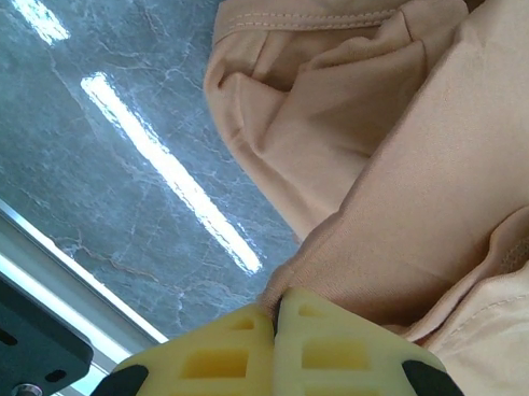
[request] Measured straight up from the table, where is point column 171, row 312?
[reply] Around 0.000 m.
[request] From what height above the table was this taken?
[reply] Around 0.152 m.
